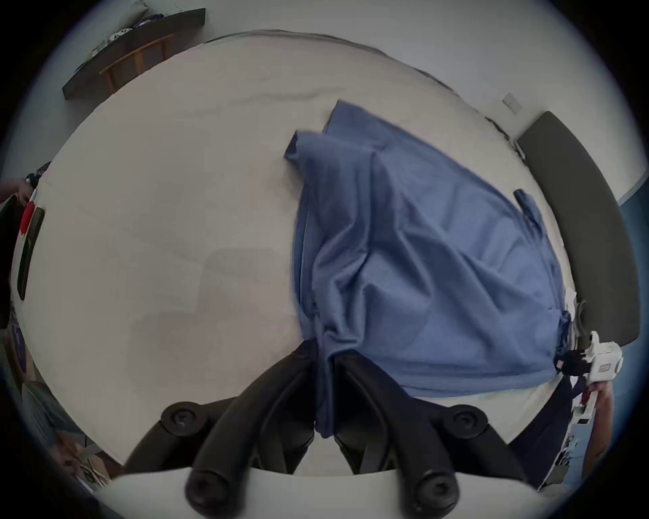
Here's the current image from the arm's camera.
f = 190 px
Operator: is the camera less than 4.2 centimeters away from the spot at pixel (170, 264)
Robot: Nope.
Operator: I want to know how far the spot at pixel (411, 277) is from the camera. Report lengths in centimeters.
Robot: 15.1
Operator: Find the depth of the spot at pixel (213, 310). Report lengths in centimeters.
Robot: 9.9
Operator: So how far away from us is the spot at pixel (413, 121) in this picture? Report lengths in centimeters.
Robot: 24.5
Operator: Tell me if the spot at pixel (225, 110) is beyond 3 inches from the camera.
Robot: Yep.
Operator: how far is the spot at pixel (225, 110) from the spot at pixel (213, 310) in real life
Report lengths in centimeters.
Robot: 21.8
